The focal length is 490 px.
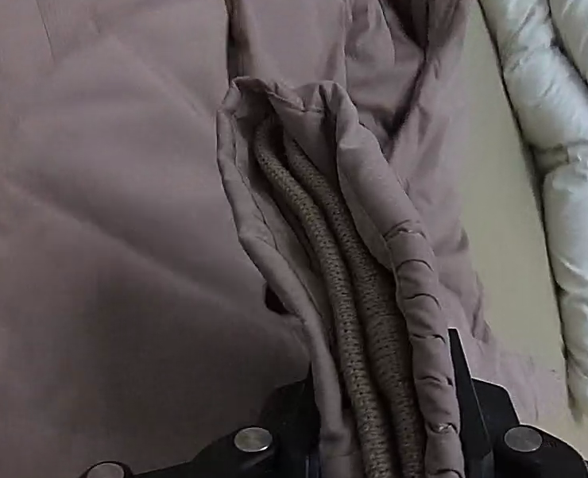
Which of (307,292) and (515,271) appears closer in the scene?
(307,292)

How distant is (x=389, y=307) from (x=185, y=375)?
0.14 m

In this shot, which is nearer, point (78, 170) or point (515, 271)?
point (78, 170)

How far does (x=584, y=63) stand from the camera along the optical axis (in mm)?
685

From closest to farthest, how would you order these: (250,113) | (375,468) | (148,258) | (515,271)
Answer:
(375,468) < (250,113) < (148,258) < (515,271)

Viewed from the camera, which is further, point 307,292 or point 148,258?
point 148,258

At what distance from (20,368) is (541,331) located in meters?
0.70

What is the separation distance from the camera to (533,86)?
716 millimetres

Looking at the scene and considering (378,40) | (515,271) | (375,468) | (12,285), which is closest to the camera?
(375,468)

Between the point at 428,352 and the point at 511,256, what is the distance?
0.59 metres

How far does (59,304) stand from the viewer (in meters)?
0.17

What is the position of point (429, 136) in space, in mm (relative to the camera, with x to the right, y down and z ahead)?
(97, -74, 342)

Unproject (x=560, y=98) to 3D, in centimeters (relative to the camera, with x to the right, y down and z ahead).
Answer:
(43.1, -23.4, 70.1)

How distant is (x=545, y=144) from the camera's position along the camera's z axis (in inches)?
29.40

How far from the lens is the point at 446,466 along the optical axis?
7.0 cm

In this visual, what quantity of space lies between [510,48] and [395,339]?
0.80 meters

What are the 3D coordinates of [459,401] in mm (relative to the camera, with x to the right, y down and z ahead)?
(29, 30, 83)

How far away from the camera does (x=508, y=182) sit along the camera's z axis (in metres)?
0.66

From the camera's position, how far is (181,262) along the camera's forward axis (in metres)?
0.22

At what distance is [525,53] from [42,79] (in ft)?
2.53

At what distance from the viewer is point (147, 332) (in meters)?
0.20

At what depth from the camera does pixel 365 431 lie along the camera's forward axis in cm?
8.1

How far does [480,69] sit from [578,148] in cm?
22.9
